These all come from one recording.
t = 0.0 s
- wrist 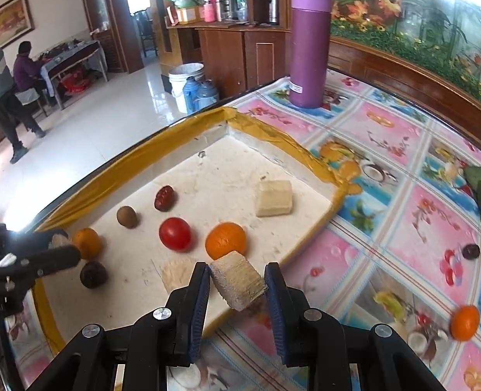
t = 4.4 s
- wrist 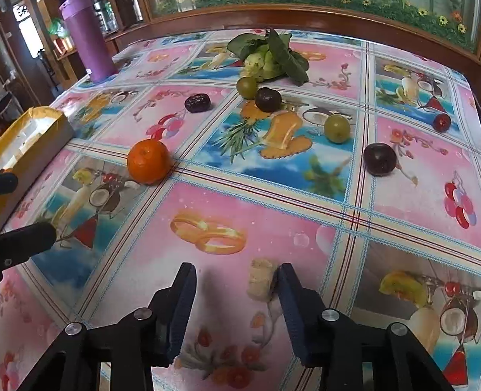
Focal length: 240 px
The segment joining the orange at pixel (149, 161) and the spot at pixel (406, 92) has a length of 312 mm.
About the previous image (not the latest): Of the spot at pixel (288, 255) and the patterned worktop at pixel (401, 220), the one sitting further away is the patterned worktop at pixel (401, 220).
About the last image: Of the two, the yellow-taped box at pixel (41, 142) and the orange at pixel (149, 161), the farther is the yellow-taped box.
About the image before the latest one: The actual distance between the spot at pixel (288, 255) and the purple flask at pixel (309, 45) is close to 316 mm.
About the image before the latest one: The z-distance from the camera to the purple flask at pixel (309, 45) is 304 mm.
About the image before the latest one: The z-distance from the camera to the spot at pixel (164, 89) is 2282 mm.
